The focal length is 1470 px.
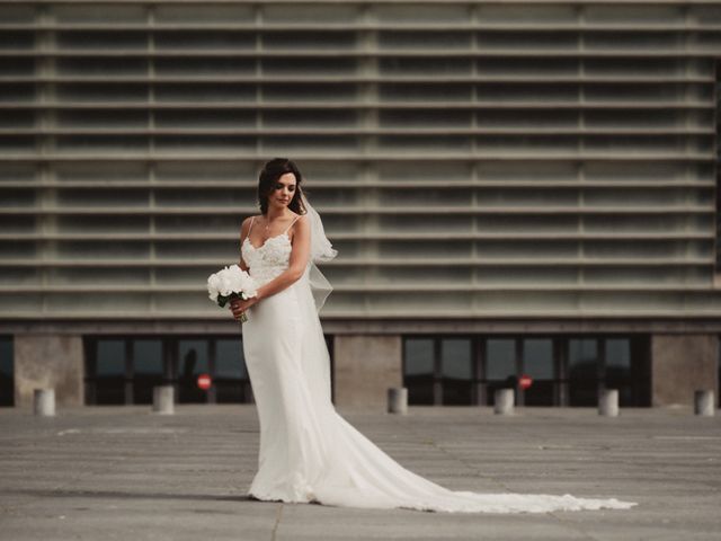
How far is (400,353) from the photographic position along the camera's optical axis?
46219mm

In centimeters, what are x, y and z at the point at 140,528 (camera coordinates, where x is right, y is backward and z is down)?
(-138, -921, 161)

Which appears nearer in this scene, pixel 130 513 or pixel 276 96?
pixel 130 513

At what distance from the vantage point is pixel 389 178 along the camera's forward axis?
153ft

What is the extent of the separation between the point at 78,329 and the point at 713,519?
38.0 m

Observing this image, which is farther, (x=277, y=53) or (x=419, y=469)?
(x=277, y=53)

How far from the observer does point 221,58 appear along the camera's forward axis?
1823 inches

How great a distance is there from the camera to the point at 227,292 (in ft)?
36.3

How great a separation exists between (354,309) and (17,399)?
426 inches

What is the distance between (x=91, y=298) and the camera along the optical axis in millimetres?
46656

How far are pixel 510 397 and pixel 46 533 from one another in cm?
2803

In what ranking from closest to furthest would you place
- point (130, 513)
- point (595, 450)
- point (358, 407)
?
point (130, 513)
point (595, 450)
point (358, 407)

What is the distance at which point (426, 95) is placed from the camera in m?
46.3

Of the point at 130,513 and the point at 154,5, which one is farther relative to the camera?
the point at 154,5

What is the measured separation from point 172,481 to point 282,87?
111 feet

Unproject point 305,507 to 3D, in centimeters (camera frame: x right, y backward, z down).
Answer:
(-39, -1058, 170)

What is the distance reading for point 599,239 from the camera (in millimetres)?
46594

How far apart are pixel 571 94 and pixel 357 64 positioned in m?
6.81

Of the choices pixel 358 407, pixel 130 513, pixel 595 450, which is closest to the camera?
pixel 130 513

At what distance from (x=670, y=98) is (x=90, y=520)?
39.1 metres

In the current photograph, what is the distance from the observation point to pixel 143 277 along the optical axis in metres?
46.7

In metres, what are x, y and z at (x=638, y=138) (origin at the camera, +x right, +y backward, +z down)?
(8.78, -46.53, -4.18)

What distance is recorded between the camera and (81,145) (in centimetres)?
4638
